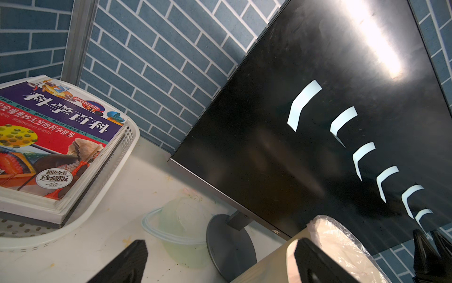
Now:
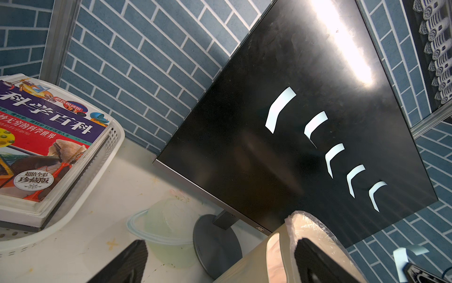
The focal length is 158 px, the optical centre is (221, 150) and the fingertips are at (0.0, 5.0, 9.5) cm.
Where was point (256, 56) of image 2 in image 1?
[278, 46]
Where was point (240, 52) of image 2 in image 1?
[261, 43]
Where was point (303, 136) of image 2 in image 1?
[328, 134]
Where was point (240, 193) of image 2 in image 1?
[256, 194]
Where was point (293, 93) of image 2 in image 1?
[318, 87]
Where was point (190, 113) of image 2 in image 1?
[206, 111]
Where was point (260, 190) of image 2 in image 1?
[277, 191]
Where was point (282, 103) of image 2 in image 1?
[306, 98]
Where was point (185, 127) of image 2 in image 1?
[200, 125]
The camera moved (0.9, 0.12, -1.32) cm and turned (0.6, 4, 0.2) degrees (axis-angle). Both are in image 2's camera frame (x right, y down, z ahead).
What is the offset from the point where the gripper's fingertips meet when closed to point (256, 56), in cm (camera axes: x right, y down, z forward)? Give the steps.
In image 1: (278, 46)
Lens distortion: small
With the camera's turn undone = (278, 46) rotated by (-0.6, -4, -0.2) degrees = (265, 50)
Parallax in x = 265 - 256 = 9 px, too small to triangulate
Depth by eye ≈ 22.1 cm
Right of the camera ≈ 4.8 cm
Down from the camera ≈ -12.4 cm
Offset = (right, down, depth) - fingertips = (4.8, -12.4, 22.1) - (0.0, 5.0, 9.5) = (4.8, -17.4, 12.6) cm
Is that point where the fingertips would close? no
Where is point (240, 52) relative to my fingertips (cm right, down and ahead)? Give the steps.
In image 1: (261, 43)
Lens distortion: small
With the camera's turn undone = (261, 43) rotated by (-0.6, -4, -0.2) degrees = (249, 47)
Parallax in x = 249 - 240 = 9 px, too small to triangulate
Depth by eye ≈ 21.6 cm
Right of the camera ≈ 2.6 cm
Down from the camera ≈ -12.5 cm
Offset = (right, down, depth) - fingertips = (2.6, -12.5, 21.6) - (0.0, 5.0, 9.5) = (2.6, -17.5, 12.1) cm
Is that point where the fingertips would close? no
